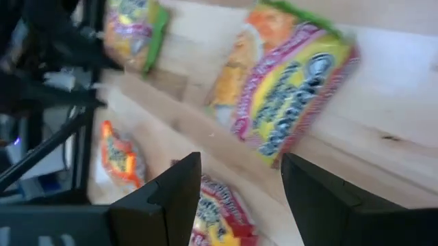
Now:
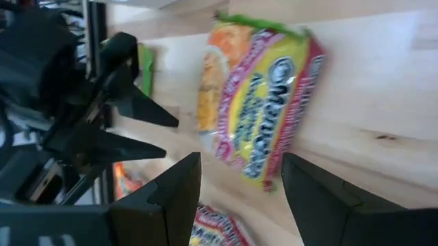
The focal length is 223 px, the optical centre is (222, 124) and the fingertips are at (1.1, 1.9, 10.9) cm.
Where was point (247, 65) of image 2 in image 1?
[285, 52]
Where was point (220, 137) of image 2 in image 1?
[239, 114]
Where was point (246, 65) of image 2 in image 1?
[284, 52]
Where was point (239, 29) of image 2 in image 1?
[282, 16]
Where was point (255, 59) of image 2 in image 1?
[295, 48]
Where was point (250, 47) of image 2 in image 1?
[291, 36]
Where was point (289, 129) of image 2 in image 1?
[310, 117]
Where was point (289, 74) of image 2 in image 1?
[327, 70]
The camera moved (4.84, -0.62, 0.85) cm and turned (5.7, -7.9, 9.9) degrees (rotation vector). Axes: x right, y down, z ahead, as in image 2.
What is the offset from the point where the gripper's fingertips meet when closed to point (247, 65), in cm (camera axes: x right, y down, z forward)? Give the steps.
Same point in image 1: (285, 52)
Lens distortion: small
Without the rotation = (285, 52) rotated by (-5.7, 7.9, -9.9) degrees = (305, 61)
Parallax in x = 305 - 247 = 58 px
Pixels from centre = 305 - 222 = 83 px
Depth = (focal length * move right - pixels from centre * move ahead) / parallax = (223 * 4.84 - 83 * 0.85) / 58 = (1079.32 - 70.55) / 58 = 1008.77 / 58 = 17.4 cm
Right of the camera = (x - centre x) * depth / focal length = (247 - 222) * 17.4 / 223 = 2.0 cm
Down from the camera = (y - centre y) * depth / focal length = (65 - 124) * 17.4 / 223 = -4.6 cm
Offset = (right, down, depth) - fingertips = (2.0, -4.6, 17.4) - (1.1, 1.9, 10.9) = (0.9, -6.5, 6.5) cm
Would the fingertips close on that exact spot? no
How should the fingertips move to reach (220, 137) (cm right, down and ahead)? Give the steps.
Same point in image 1: (239, 114)
Lens distortion: small
Without the rotation = (239, 114) rotated by (-5.7, 7.9, -9.9) degrees = (270, 131)
Parallax in x = 270 - 220 = 50 px
Pixels from centre = 270 - 222 = 48 px
Depth = (focal length * move right - pixels from centre * move ahead) / parallax = (223 * 4.84 - 48 * 0.85) / 50 = (1079.32 - 40.8) / 50 = 1038.52 / 50 = 20.8 cm
Right of the camera = (x - centre x) * depth / focal length = (220 - 222) * 20.8 / 223 = -0.2 cm
Down from the camera = (y - centre y) * depth / focal length = (137 - 124) * 20.8 / 223 = 1.2 cm
Offset = (right, down, depth) - fingertips = (-0.2, 1.2, 20.8) - (1.1, 1.9, 10.9) = (-1.3, -0.7, 9.9) cm
Would the fingertips close on that exact spot? no
